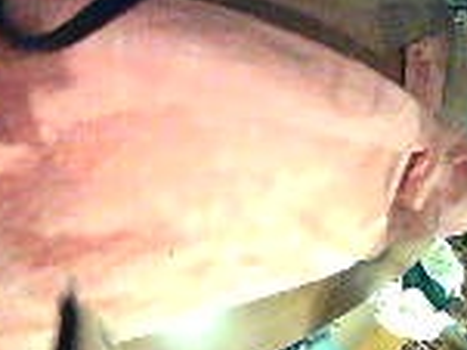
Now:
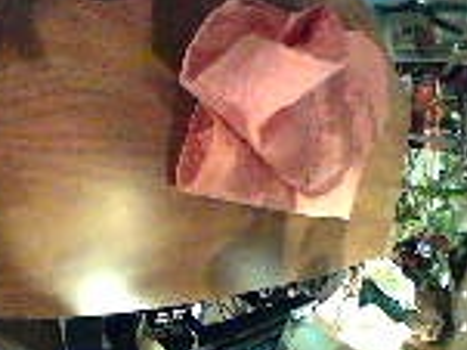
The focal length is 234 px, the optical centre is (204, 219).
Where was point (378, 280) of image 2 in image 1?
[426, 262]
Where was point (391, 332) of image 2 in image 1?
[430, 320]
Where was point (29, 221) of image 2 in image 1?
out of view
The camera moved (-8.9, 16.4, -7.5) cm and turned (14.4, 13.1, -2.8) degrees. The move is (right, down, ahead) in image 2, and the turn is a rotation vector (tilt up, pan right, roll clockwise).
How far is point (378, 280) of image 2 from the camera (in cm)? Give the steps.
Same point in image 1: (426, 262)
Lens distortion: too large to triangulate
Depth by eye: about 111.7 cm
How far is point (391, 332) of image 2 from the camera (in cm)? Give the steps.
Same point in image 1: (430, 320)
Lens distortion: too large to triangulate
Depth by eye: about 93.2 cm
